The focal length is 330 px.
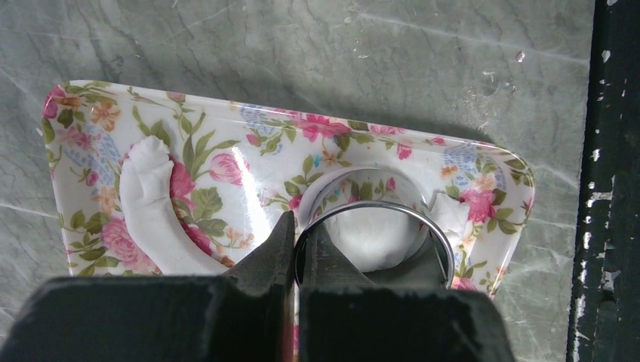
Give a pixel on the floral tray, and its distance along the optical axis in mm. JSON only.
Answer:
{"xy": [249, 128], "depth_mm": 151}

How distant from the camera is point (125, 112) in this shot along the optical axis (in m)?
0.152

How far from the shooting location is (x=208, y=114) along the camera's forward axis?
0.149m

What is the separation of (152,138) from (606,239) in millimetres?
220

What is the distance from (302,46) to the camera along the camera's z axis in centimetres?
13.5

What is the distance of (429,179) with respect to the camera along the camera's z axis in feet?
0.497

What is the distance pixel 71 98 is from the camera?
0.487 feet

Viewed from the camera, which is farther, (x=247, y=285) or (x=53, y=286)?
(x=247, y=285)

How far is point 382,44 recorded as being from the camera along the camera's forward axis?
0.132 m

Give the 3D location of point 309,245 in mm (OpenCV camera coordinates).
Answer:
(-3, 20, 103)

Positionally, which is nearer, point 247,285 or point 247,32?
point 247,285

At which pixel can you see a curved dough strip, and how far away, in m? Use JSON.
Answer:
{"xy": [147, 203], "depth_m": 0.164}

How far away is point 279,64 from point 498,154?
10.2cm

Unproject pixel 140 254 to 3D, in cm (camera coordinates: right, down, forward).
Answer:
(-10.1, 4.1, 18.3)

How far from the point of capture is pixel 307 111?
14.5 cm

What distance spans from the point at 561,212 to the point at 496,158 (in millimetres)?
43

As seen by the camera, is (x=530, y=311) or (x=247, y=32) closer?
(x=247, y=32)

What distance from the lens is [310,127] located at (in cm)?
14.7

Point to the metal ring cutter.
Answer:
[423, 219]

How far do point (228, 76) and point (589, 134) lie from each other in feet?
0.515
